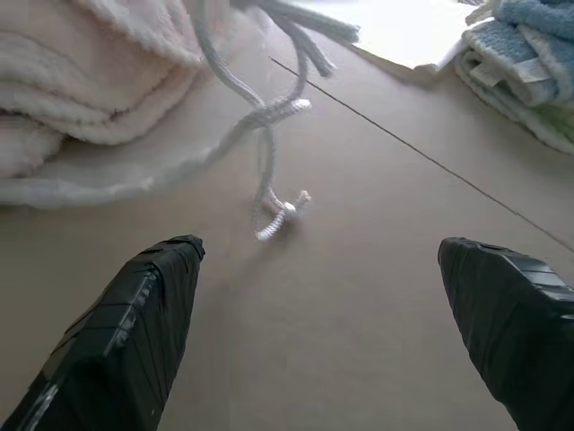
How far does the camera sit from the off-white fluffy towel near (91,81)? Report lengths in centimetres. The off-white fluffy towel near (91,81) sits about 14.2cm away.
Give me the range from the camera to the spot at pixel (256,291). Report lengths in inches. Close to 5.5in.
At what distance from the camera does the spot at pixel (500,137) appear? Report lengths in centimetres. Roughly 24.6cm from the viewpoint.
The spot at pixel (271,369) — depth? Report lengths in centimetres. I'd estimate 12.2cm.
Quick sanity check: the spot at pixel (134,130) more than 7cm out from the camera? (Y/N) Y
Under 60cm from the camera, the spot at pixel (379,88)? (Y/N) Y
